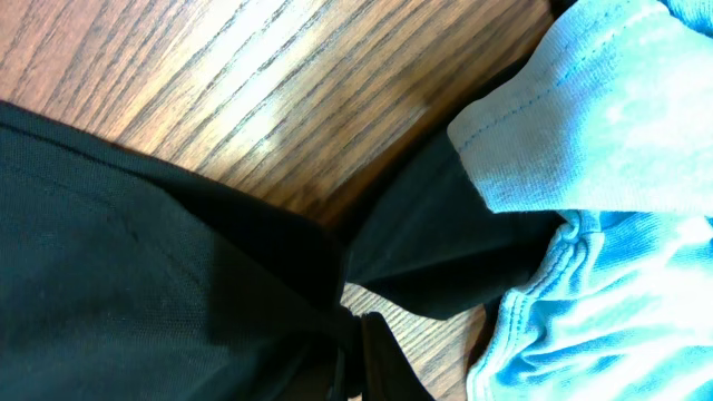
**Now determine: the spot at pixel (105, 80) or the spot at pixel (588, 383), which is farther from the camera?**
spot at pixel (588, 383)

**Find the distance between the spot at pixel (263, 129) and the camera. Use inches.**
5.2

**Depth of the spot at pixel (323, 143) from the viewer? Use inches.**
5.3

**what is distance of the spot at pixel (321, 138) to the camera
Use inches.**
5.3

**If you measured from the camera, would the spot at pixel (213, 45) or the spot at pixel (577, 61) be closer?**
spot at pixel (577, 61)

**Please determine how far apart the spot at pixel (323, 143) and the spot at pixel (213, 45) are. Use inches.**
2.0

